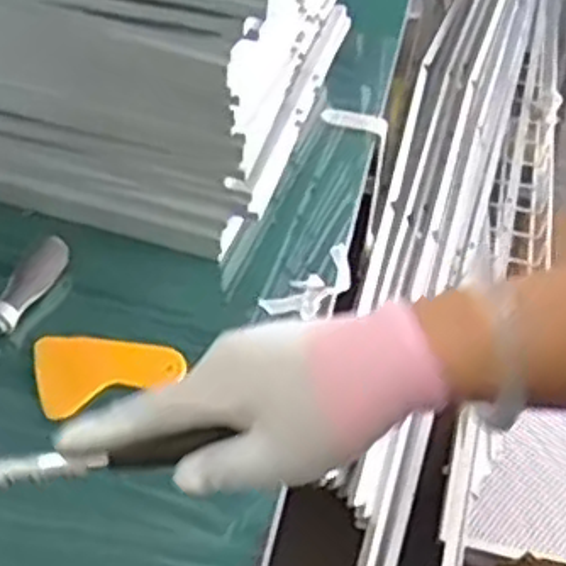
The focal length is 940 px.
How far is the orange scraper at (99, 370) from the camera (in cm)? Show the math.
Endpoints: (40, 407), (184, 356)
Actual span: about 10.8 cm
Span in the image = sqrt((184 - 40)^2 + (407 - 356)^2) = 153 px
Depth = focal length * actual span / span in the image = 940 * 10.8 / 153 = 66.4 cm
